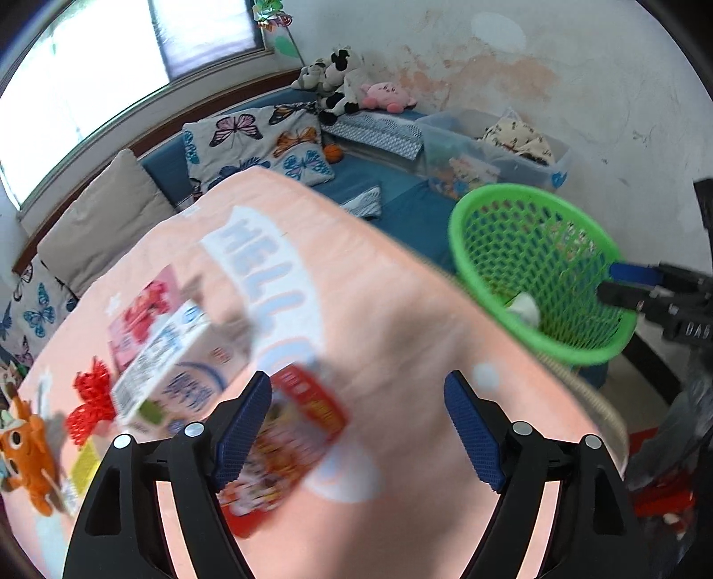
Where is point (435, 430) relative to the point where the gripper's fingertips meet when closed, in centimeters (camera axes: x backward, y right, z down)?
(-3.9, 5.5, 5.4)

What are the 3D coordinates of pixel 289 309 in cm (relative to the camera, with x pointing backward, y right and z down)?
(-25.0, -6.2, 0.6)

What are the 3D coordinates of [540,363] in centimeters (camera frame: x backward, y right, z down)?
(-18.6, 15.3, 5.0)

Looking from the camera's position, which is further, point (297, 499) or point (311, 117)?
point (311, 117)

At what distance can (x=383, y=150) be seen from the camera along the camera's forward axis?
951mm

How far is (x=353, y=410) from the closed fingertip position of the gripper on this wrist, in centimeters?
7.2

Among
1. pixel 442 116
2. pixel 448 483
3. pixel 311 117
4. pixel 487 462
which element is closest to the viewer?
pixel 487 462

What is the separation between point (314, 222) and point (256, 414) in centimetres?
26.9

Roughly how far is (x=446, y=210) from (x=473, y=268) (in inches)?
24.04

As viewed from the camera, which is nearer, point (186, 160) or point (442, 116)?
point (442, 116)

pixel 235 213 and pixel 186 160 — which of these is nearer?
pixel 235 213

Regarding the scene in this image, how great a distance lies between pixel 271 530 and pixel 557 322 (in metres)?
0.492

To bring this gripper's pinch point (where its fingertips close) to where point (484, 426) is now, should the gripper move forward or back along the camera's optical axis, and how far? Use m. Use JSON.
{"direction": "back", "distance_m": 0.059}

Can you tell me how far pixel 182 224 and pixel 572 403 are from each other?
0.557 m

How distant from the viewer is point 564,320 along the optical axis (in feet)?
1.184

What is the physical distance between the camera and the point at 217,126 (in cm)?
80.9

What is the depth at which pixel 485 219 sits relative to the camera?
34.3cm

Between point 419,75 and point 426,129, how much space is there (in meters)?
0.426

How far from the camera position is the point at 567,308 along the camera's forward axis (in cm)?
35.3

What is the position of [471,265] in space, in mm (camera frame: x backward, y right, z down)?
(-243, 110, -36)

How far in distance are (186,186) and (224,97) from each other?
0.596 meters

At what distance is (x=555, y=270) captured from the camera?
36.3 cm

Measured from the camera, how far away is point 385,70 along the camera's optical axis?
87.3cm

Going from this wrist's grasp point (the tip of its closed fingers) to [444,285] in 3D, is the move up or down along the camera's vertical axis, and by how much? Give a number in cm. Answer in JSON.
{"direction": "up", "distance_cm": 5.1}

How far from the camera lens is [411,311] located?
228mm

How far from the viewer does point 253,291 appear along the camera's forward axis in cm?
27.1

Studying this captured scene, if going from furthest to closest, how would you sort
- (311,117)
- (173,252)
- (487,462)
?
1. (311,117)
2. (173,252)
3. (487,462)
